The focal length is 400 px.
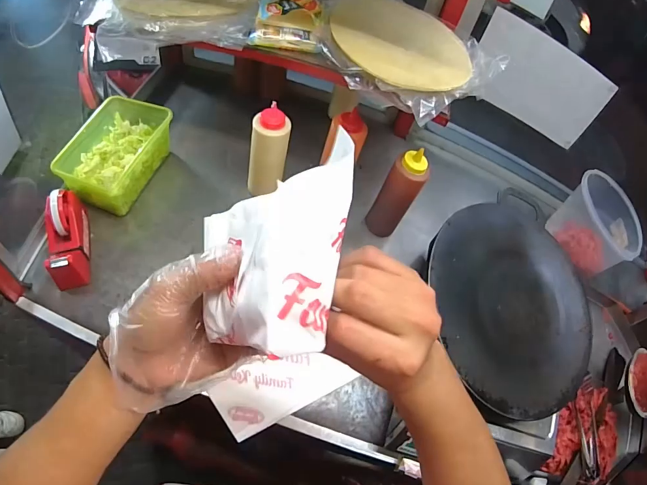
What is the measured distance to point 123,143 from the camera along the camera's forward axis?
682 mm

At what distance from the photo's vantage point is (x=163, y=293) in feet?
0.79

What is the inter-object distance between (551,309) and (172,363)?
588mm

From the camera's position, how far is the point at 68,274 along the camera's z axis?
528 millimetres

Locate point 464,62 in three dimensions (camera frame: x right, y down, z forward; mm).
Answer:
(226, -275, 544)

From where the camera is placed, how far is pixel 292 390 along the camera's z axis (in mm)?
575

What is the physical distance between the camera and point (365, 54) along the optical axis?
49.5 centimetres

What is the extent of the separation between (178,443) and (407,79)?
983mm

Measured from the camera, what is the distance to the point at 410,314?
22.8 cm

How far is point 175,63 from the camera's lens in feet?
2.79

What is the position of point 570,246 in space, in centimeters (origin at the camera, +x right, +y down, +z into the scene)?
(59.4, -1.1, 82.4)

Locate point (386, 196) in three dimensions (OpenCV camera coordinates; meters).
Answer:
(0.107, -0.077, 0.662)

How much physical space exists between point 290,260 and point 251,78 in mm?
747

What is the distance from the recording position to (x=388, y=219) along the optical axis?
70.2 cm

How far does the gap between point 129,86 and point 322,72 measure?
33.68 inches

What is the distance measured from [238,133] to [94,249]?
0.38 metres

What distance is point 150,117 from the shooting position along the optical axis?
2.307 feet
